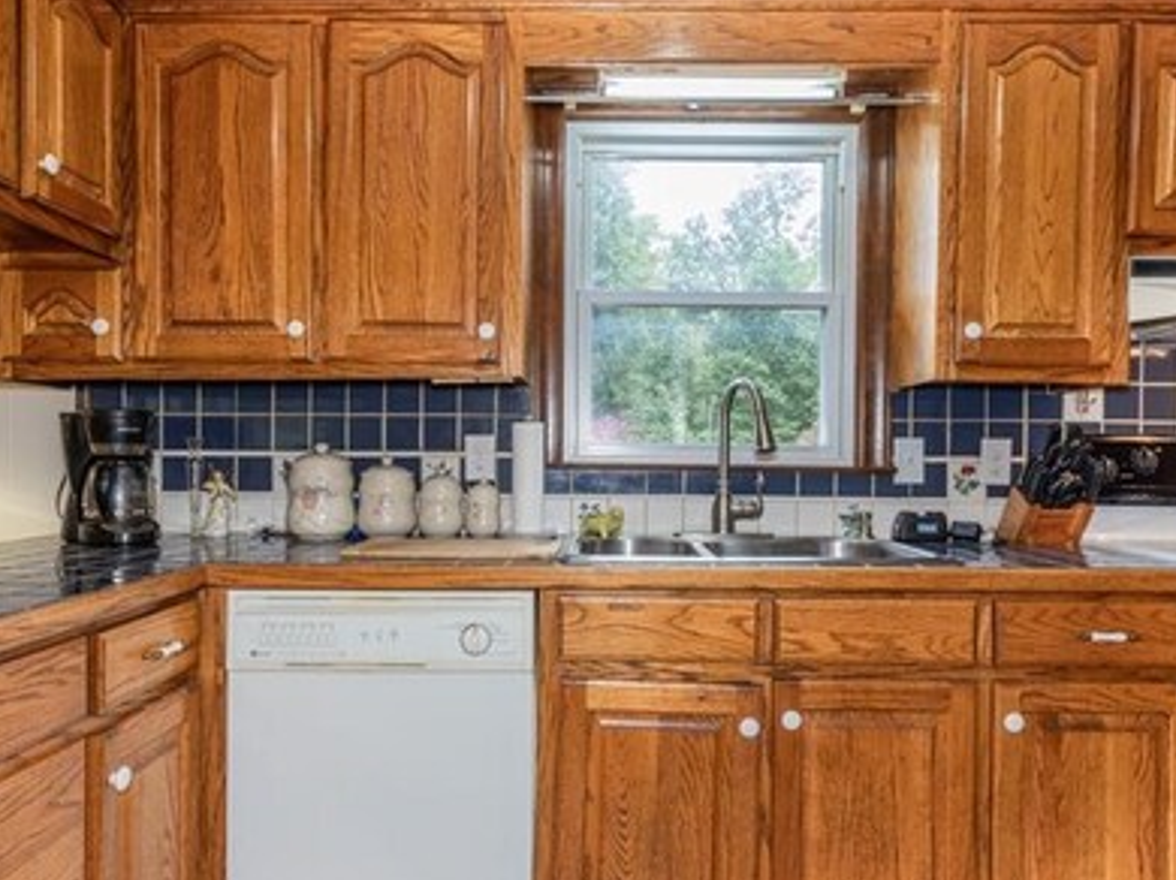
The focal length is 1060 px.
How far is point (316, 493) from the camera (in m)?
2.582
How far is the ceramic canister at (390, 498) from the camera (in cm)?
261.3
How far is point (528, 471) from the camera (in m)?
2.654
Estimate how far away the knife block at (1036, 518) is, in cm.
245.5
